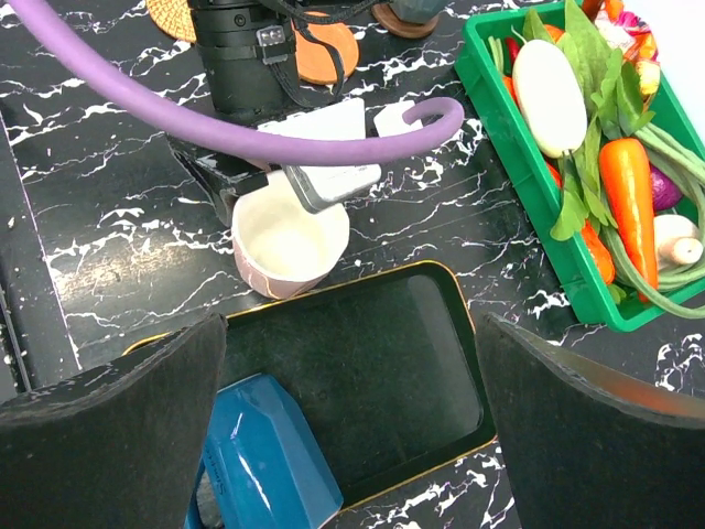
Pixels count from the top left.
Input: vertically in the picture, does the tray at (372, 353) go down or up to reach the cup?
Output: up
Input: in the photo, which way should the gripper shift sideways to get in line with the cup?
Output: left
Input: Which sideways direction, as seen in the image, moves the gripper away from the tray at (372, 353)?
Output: left
